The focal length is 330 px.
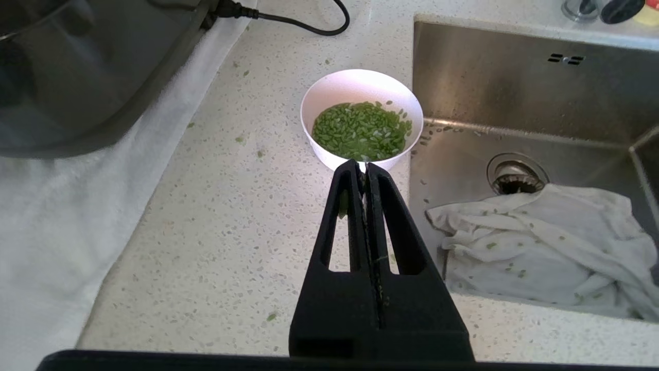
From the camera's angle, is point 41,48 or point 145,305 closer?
point 41,48

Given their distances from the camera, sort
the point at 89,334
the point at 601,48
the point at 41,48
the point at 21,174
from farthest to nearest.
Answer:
1. the point at 601,48
2. the point at 21,174
3. the point at 89,334
4. the point at 41,48

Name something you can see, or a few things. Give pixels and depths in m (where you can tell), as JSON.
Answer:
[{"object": "cloth", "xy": [540, 247]}, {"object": "bowl", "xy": [329, 98], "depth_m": 0.382}]

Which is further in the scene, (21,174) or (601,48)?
(601,48)

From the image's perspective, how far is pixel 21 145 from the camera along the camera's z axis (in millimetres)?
216

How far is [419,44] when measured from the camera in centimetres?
48.7

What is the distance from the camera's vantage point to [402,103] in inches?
14.21

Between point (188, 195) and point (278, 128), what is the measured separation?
0.411 feet

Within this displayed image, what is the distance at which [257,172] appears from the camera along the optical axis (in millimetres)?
364

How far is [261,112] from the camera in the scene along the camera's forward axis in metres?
0.405

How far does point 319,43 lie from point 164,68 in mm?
218

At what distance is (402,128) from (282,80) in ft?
0.570

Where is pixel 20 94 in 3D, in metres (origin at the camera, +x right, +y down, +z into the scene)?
(-0.186, -0.055, 0.197)

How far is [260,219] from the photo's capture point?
0.337 metres

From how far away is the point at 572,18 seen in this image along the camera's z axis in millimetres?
498

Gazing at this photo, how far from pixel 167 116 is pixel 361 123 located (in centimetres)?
22.9

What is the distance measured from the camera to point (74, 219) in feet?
1.072

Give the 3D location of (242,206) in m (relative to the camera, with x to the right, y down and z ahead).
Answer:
(-0.092, 0.021, 0.344)
